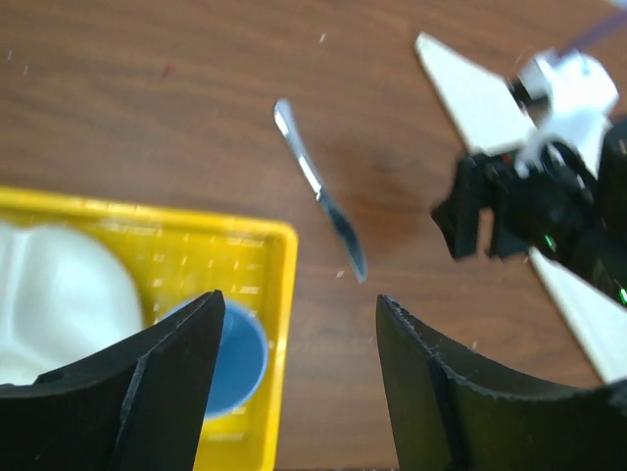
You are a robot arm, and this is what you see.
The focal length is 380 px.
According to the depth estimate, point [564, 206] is 10.5 inches from the camera.
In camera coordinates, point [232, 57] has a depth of 16.1 inches.
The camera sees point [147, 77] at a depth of 15.1 inches.
